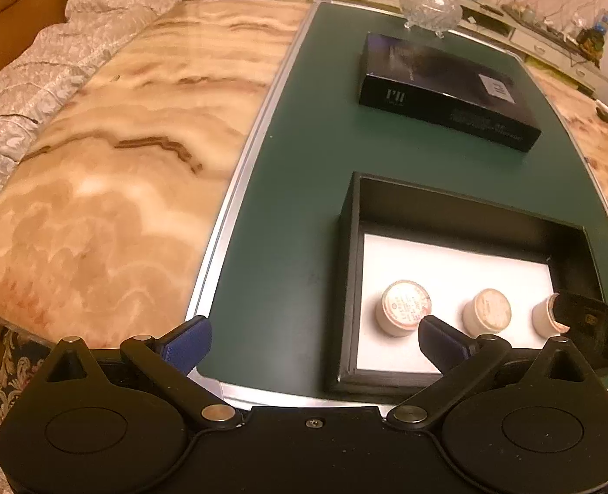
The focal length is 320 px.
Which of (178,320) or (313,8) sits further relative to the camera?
(313,8)

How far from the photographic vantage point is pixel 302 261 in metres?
0.27

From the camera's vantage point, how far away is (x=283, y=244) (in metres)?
0.28

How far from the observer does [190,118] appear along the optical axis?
1.221ft

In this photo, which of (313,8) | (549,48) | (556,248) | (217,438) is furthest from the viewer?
(549,48)

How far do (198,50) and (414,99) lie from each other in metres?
0.38

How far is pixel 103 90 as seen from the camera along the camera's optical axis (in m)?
0.41

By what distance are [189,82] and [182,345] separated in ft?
1.42

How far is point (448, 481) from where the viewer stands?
0.04 metres

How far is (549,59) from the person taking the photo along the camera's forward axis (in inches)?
56.22

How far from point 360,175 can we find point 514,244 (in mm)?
186

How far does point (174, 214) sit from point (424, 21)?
64.9 cm

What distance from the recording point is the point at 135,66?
0.45 metres

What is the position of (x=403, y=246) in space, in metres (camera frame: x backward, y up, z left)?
(-0.284, 0.000, -0.089)

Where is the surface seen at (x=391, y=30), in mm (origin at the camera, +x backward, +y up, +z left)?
(-565, 462, -183)

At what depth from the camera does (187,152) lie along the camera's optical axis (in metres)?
0.34

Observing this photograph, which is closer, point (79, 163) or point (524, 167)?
point (79, 163)

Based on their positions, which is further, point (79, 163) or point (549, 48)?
point (549, 48)

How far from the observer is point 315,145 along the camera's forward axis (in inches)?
13.58

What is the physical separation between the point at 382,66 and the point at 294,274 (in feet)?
0.98

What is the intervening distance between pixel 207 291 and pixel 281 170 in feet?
0.47

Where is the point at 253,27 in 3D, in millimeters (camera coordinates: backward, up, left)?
(-538, 437, 105)

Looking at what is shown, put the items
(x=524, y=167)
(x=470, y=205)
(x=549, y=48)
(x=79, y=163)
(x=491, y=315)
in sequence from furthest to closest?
(x=549, y=48)
(x=524, y=167)
(x=79, y=163)
(x=470, y=205)
(x=491, y=315)
